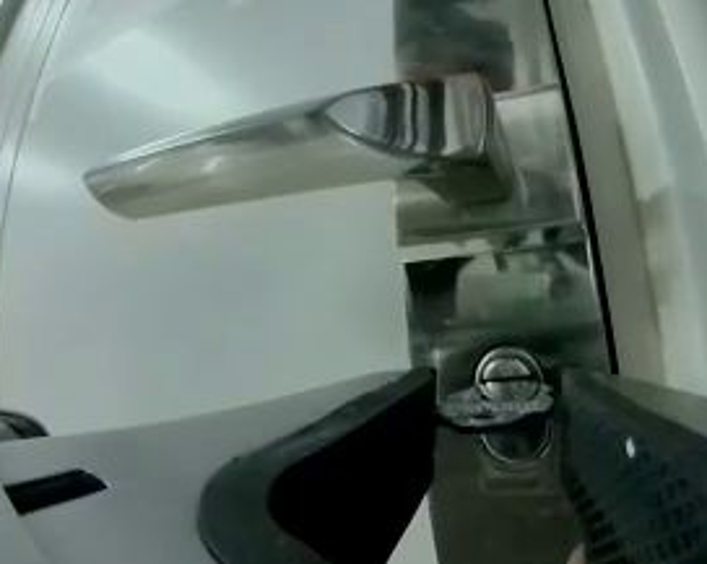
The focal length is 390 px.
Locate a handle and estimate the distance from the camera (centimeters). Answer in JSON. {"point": [263, 146], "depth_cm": 9}
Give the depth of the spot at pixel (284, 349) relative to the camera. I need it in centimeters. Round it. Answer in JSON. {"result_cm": 17}
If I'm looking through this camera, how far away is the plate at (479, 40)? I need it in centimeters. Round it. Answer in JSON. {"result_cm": 12}
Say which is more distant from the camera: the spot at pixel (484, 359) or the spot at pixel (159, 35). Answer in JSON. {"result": "spot at pixel (159, 35)"}
